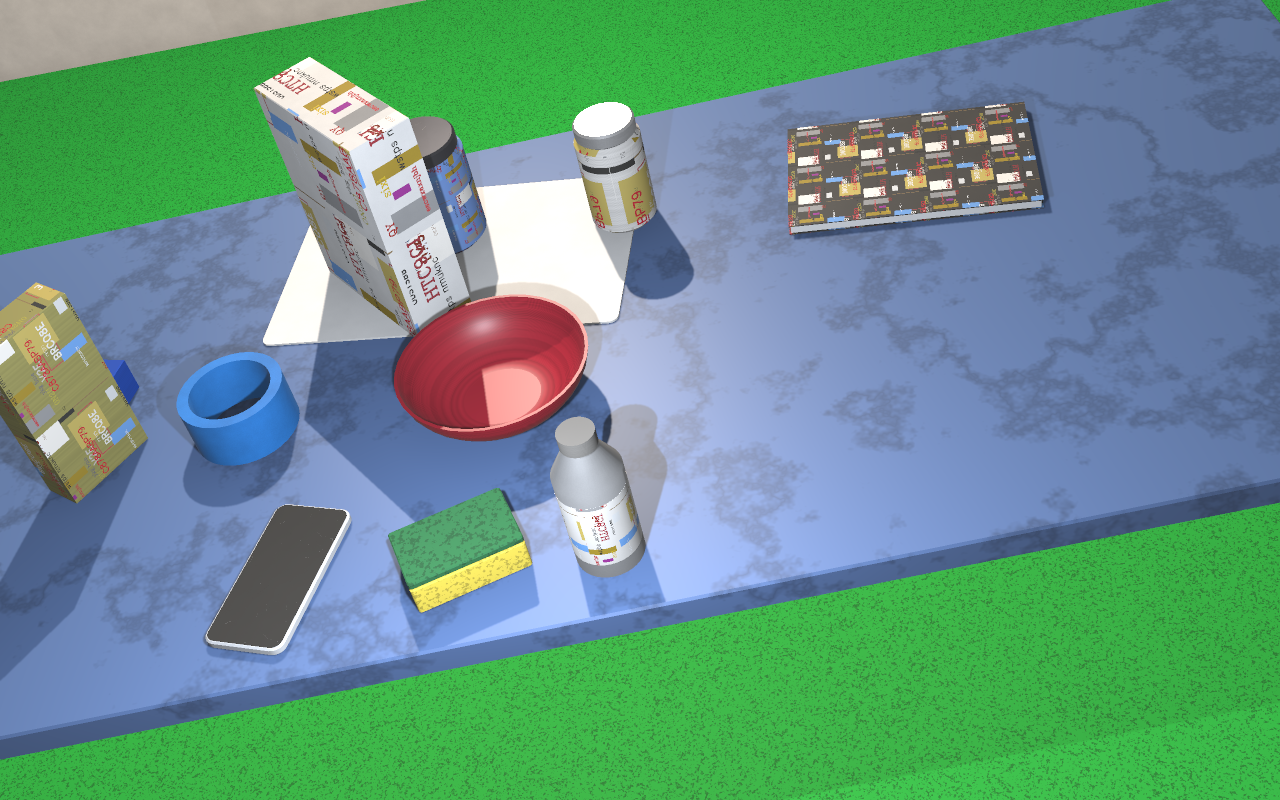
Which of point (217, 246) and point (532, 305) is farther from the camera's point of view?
point (217, 246)

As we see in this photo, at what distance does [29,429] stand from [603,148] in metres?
0.56

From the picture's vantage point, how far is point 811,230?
4.797 feet

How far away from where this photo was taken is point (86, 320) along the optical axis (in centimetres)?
157.6

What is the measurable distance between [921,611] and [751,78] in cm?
149.0

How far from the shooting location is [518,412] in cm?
135.1

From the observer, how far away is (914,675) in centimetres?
216.8

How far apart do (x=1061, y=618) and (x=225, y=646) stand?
134.9 centimetres

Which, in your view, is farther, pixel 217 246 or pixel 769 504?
pixel 217 246

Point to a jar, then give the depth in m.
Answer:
(614,167), 1.451 m

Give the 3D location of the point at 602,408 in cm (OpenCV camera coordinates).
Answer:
(-3.3, 0.7, 134.1)

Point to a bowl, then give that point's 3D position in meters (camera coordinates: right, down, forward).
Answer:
(492,367), at (-0.134, -0.029, 1.400)

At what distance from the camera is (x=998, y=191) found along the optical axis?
1.44 m

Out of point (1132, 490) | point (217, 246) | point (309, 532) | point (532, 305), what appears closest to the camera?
point (1132, 490)

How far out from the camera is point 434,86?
355.3cm

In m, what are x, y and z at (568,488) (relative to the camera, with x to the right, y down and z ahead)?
(-0.053, 0.065, 1.141)

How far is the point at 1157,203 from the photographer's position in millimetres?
1401

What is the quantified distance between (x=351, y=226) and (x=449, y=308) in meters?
0.12

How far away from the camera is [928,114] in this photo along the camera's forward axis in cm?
154.6
